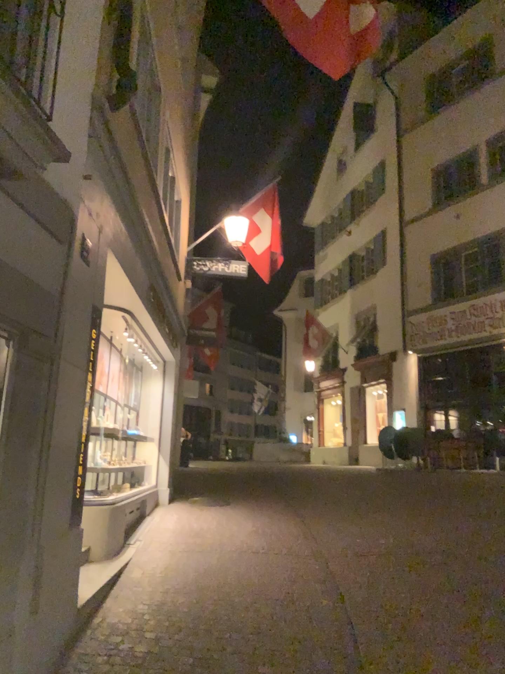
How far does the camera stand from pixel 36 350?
9.44 ft

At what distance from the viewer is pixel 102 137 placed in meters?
3.93

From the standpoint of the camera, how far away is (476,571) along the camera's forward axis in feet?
16.1

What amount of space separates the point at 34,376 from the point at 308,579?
10.3 feet

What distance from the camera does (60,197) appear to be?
10.0ft

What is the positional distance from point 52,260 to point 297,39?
2294mm

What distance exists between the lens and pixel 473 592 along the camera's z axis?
4465 mm

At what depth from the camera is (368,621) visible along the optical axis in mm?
4000

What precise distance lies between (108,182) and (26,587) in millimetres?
2748

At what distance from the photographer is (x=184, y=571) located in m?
4.86

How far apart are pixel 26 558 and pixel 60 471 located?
56 centimetres

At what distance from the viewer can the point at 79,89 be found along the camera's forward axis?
324cm

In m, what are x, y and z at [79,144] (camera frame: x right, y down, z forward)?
(-1.01, -1.09, 3.30)

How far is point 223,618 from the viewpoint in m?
3.91

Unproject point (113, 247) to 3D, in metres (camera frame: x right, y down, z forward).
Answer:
(-1.14, -0.68, 4.63)

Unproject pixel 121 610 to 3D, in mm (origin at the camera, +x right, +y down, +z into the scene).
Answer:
(-918, 1974, 3953)
